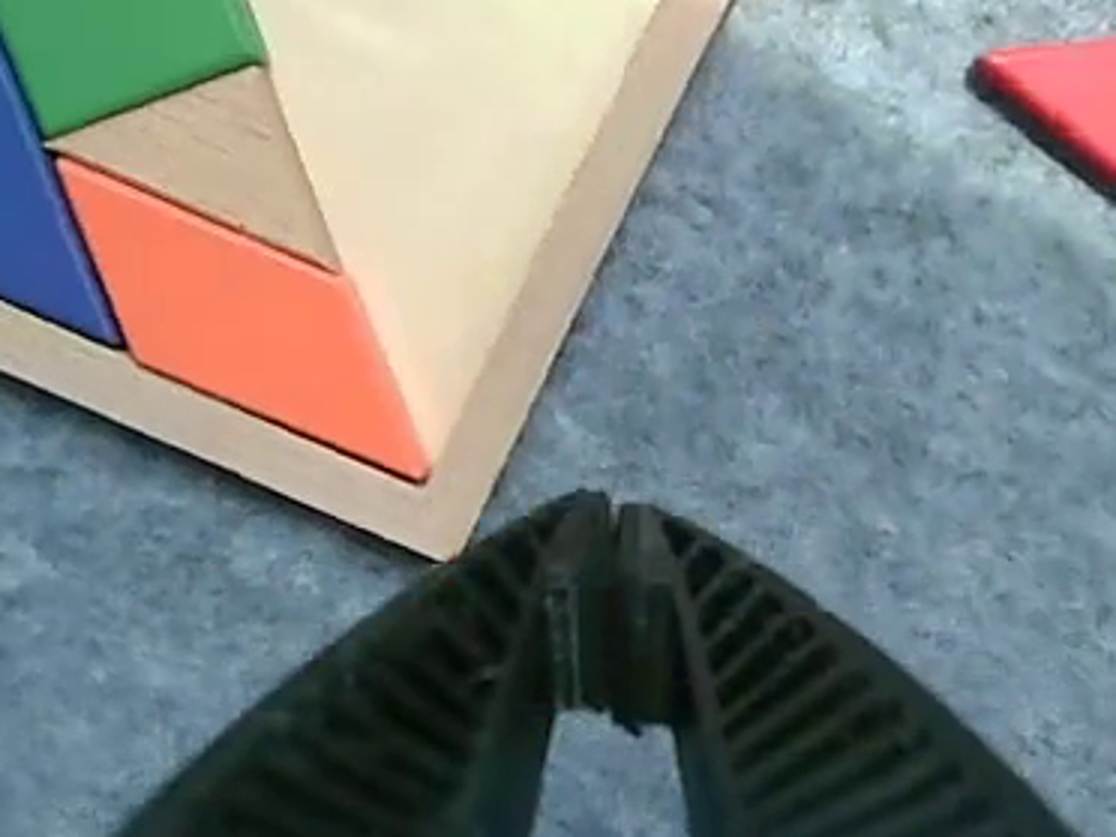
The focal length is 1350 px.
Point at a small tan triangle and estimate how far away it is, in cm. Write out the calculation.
Location: (208, 148)
Edges: (192, 207), (254, 67)
Apparent size = sqrt((254 - 192)^2 + (207 - 67)^2) = 153 px
Physical size ≈ 2.4 cm
Depth = focal length * physical size / apparent size = 1350 * 2.4 / 153 = 21.2 cm
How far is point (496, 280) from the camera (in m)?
0.220
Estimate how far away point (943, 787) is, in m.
0.090
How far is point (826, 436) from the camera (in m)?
0.230
